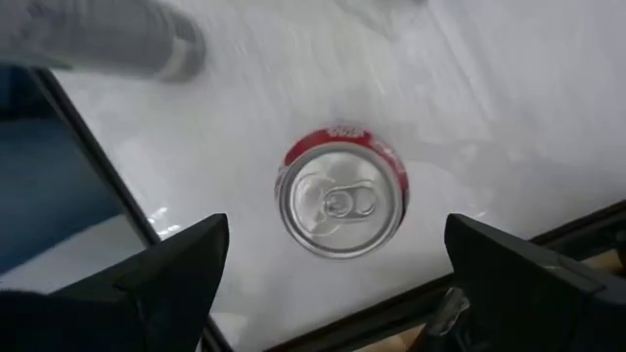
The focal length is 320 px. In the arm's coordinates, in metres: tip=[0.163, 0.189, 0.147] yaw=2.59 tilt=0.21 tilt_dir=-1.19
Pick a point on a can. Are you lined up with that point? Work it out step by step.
Can: at (340, 203)
Where the gripper would land: (345, 202)
Gap right in the image ≈ -0.002 m
Gap up in the image ≈ 0.000 m
Image right, in the arm's axes = (cos(yaw), sin(yaw)) = (cos(2.59), sin(2.59)) = (-0.852, 0.524)
Image up, in the arm's axes = (-sin(yaw), cos(yaw)) = (-0.524, -0.852)
Move = gap right × image right + gap up × image up = -0.002 × (-0.852, 0.524) + 0.000 × (-0.524, -0.852) = (0.002, -0.001) m
Goal = tip + move = (0.163, 0.189) + (0.002, -0.001) = (0.165, 0.188) m
Distance to move = √(0.002² + (-0.001)²) = 0.002 m
Lined up (within 0.02 m)? 0.002 < 0.02, so yes
